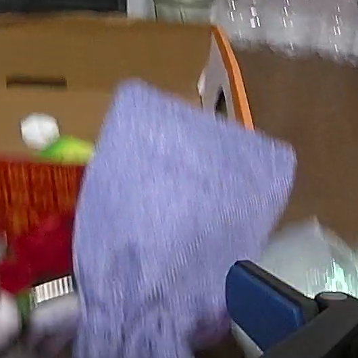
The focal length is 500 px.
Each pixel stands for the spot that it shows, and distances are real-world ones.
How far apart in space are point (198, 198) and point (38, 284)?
0.267 ft

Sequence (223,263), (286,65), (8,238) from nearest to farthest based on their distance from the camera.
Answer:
(223,263), (8,238), (286,65)

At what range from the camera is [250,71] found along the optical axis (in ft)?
1.761

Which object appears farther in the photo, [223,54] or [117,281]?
[223,54]

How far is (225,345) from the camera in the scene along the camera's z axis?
243 millimetres

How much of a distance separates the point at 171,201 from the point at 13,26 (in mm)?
288

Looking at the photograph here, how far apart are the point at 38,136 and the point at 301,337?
1.044ft

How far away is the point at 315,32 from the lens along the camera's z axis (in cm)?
58.2

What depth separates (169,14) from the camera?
0.550 meters

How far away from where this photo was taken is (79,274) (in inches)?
8.17

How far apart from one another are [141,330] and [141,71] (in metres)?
0.290

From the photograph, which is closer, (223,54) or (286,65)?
(223,54)

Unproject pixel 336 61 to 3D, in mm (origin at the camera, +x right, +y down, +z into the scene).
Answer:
(199, -138, 589)

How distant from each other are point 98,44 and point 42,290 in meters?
0.274

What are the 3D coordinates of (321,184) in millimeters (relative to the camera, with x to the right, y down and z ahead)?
(109, 5, 370)

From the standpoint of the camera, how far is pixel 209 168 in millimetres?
229

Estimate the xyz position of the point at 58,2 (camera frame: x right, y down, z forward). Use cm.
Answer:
(-12.1, -18.5, 49.4)

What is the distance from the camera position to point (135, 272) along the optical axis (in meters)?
0.203

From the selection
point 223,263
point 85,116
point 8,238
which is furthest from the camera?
point 85,116

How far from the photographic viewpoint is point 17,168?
0.776 feet

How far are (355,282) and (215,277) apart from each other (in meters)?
0.062

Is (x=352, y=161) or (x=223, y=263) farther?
(x=352, y=161)

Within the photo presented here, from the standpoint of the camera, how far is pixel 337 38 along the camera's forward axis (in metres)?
0.583
